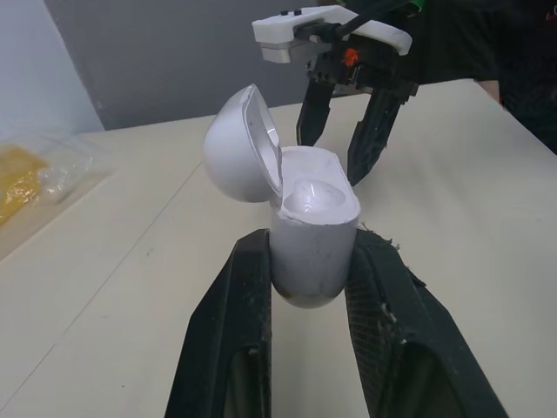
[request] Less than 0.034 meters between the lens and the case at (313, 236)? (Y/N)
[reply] N.
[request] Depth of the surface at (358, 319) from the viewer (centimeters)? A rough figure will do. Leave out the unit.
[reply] 8
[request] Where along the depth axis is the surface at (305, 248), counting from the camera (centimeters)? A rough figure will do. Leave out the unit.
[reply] 8
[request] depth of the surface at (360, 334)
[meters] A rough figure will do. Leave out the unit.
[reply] 0.07
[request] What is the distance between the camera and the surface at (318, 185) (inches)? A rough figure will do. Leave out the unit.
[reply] 3
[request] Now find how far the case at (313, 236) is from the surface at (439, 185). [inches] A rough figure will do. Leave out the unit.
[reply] 11
